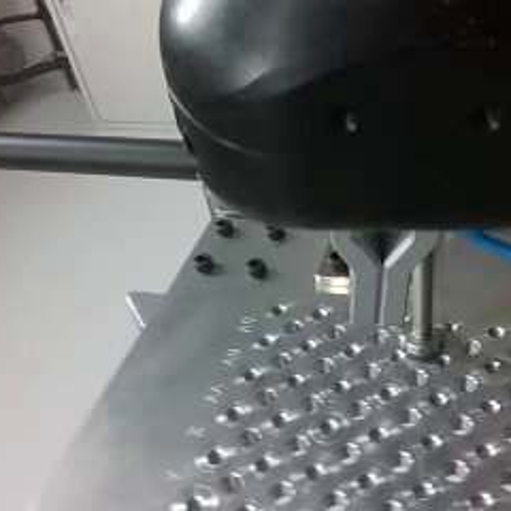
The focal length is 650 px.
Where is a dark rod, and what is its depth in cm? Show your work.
Position in the image: (154, 158)
Endpoints: (33, 169), (35, 135)
Size in the image = √((35 - 33)² + (169 - 135)²) = 34 px
Physical size ≈ 2.7 cm
Distance from the camera = focal length · physical size / size in the image = 650 · 2.7 / 34 = 51.6 cm
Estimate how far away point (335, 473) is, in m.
0.239
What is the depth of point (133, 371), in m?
0.289
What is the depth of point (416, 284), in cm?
25.6
